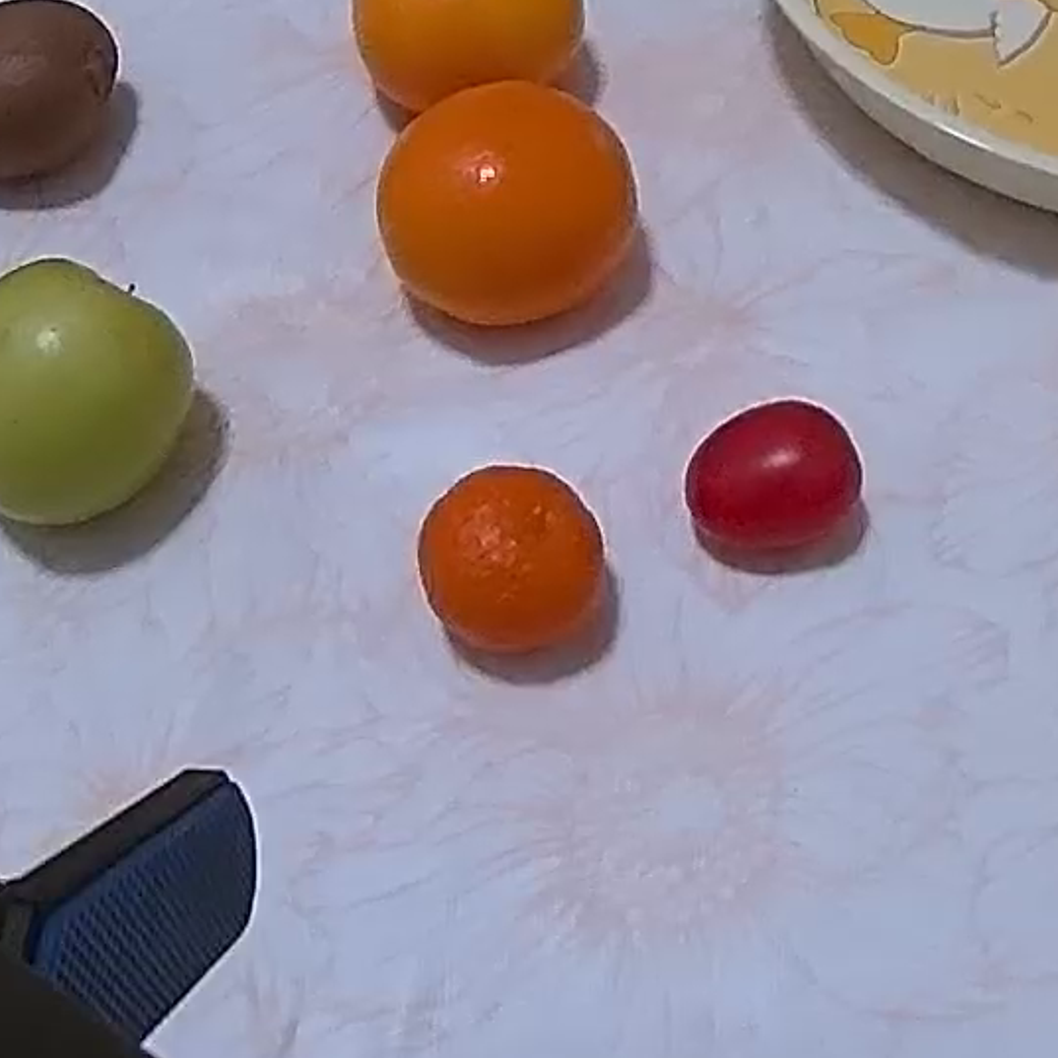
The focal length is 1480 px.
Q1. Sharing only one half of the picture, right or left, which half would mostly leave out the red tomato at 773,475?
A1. Left.

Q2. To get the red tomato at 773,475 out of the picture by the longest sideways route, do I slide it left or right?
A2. Left.

